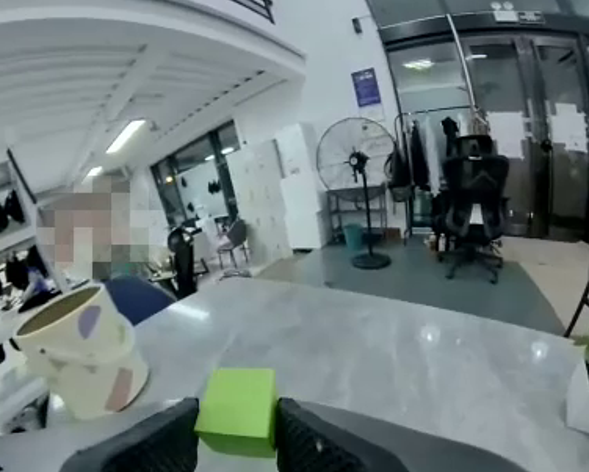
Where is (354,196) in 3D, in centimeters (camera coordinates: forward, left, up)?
(329.1, -80.8, 53.0)

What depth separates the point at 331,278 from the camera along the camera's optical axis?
2.38 m

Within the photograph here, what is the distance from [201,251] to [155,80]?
101.89 inches

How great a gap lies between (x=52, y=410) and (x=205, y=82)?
397.3cm

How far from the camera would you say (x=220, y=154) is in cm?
474.5

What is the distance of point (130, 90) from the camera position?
6.969 feet

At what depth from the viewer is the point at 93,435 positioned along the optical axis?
19.7cm

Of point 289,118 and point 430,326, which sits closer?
point 430,326

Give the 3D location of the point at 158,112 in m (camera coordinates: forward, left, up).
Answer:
(3.438, 2.108, 2.175)

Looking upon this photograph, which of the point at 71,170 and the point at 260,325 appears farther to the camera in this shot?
the point at 71,170

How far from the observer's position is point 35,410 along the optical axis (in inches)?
26.35

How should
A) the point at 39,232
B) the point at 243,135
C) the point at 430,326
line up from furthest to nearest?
the point at 243,135
the point at 39,232
the point at 430,326

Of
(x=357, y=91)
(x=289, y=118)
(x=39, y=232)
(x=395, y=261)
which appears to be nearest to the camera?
(x=39, y=232)

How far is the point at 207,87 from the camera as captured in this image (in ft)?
10.88

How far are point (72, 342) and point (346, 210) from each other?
3.45 m

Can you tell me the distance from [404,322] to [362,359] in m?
0.13

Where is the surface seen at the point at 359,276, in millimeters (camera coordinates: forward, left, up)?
(2316, -638, -380)

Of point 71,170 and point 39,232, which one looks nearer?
point 39,232

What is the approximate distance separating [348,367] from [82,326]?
0.41 metres

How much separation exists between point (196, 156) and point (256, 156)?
7.222ft

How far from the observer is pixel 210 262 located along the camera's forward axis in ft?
14.30

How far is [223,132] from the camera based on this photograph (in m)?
4.59

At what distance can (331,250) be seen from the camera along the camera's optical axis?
10.565 ft
